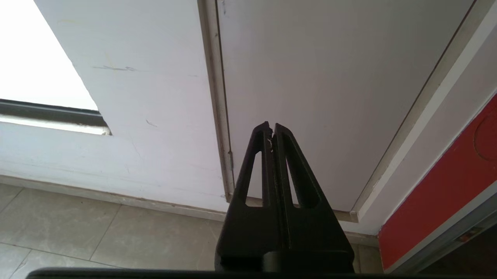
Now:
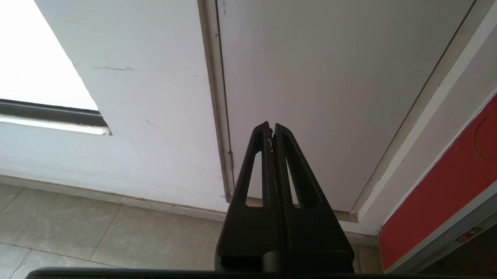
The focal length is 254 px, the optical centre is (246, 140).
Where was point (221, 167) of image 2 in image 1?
[221, 167]
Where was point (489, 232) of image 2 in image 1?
[489, 232]
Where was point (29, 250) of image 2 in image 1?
[29, 250]
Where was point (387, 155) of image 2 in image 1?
[387, 155]
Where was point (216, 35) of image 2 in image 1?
[216, 34]
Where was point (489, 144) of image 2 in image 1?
[489, 144]
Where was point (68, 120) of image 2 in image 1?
[68, 120]
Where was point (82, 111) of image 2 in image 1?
[82, 111]
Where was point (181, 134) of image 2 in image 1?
[181, 134]
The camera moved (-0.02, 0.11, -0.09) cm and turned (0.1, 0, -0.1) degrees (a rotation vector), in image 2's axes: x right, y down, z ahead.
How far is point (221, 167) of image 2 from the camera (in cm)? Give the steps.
Match in image 1: (221, 167)
Lens distortion: small
With the camera's turn undone = (221, 167) rotated by (-0.1, 0, 0.1) degrees = (221, 167)
Shift in x = 221 - 221 = 0 px, too small to triangulate
Depth by eye ≈ 93.1 cm
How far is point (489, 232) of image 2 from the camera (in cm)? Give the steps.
Match in image 1: (489, 232)
Lens distortion: too large to triangulate
Depth by eye ≈ 60.7 cm
